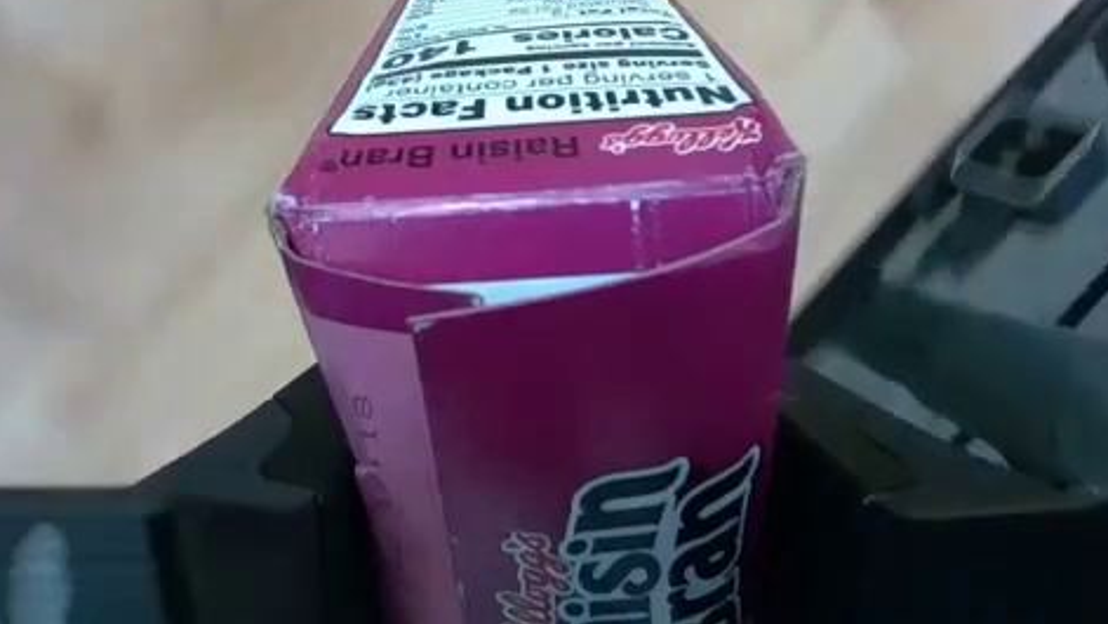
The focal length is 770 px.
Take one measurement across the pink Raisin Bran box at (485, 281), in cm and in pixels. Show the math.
True span ≈ 3.9 cm
Edges: (290, 281), (791, 281)
Apparent span = 791 - 290 = 501 px
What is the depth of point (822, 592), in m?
0.066
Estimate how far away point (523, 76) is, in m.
0.073
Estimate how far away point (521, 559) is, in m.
0.064
